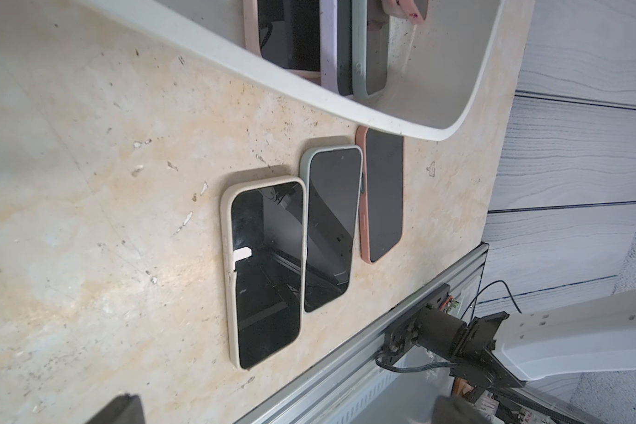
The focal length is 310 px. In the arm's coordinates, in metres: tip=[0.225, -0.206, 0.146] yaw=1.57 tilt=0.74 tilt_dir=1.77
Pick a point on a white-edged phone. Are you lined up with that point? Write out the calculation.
White-edged phone: at (263, 207)
Spot straight below the gripper: (132, 261)
Gap right in the picture ≈ 0.092 m
Gap up in the picture ≈ 0.017 m
Picture right, in the arm's axes = (cos(yaw), sin(yaw)) = (cos(1.57), sin(1.57)) = (0.001, 1.000)
Picture up, in the arm's axes = (-sin(yaw), cos(yaw)) = (-1.000, 0.001)
Move = gap right * picture right + gap up * picture up = 0.092 * (0.001, 1.000) + 0.017 * (-1.000, 0.001) = (-0.017, 0.092) m
Target = tip + move = (0.225, -0.206) + (-0.017, 0.092) = (0.208, -0.114) m
Length of the move = sqrt((-0.017)^2 + 0.092^2) = 0.094 m
Lined up (within 0.02 m)? 0.094 >= 0.02, so no
